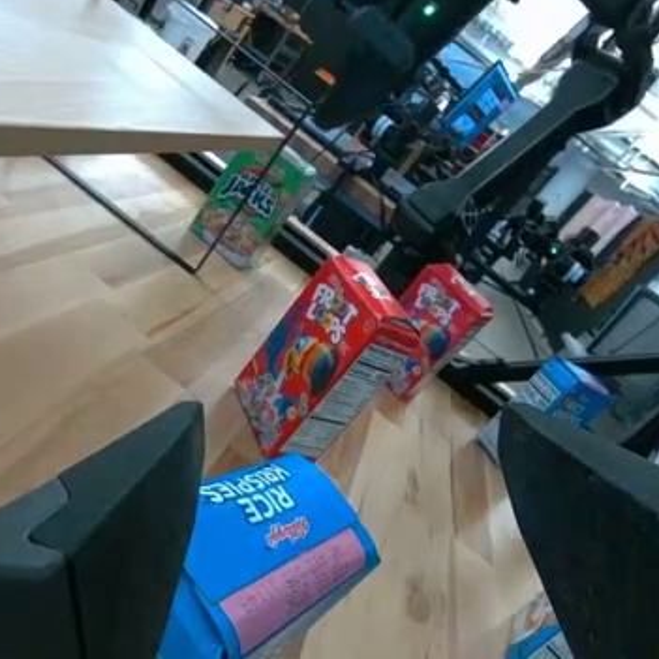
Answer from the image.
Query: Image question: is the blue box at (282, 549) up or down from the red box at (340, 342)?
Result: down
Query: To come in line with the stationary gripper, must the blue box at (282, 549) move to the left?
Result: no
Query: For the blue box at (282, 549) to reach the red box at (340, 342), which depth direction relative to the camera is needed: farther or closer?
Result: farther
